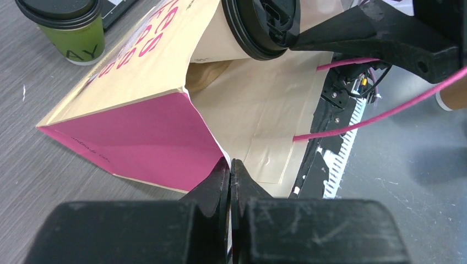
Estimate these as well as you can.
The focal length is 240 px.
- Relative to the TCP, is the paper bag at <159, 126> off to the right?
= No.
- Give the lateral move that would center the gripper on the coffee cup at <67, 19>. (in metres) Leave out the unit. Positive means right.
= -0.193
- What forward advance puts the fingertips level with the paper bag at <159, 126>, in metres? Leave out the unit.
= 0.009
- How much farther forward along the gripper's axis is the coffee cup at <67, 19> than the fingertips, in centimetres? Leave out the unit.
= 19.9
